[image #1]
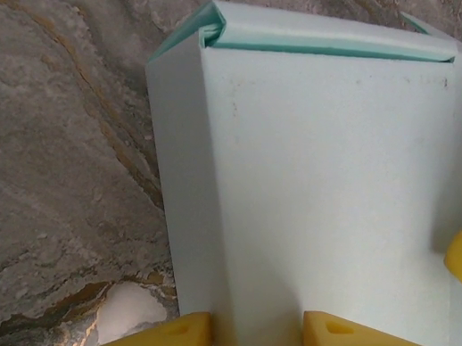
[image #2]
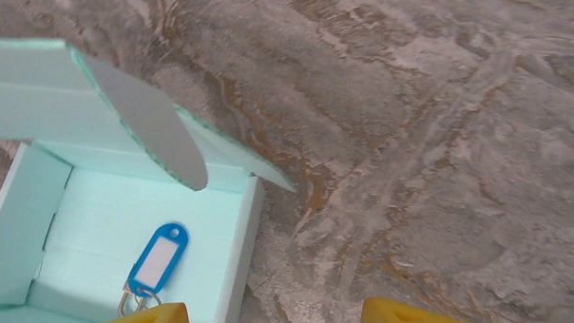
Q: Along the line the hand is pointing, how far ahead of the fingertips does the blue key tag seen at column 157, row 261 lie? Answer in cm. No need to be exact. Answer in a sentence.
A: Along the tool axis, the blue key tag seen at column 157, row 261 sits beyond the tool tip by 12 cm.
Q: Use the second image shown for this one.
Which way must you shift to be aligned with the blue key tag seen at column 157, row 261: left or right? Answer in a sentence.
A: To grasp the blue key tag seen at column 157, row 261, the jaws have to slide left.
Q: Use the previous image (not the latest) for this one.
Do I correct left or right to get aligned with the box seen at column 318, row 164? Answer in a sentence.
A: Relative to my fingers, the box seen at column 318, row 164 is on my right.
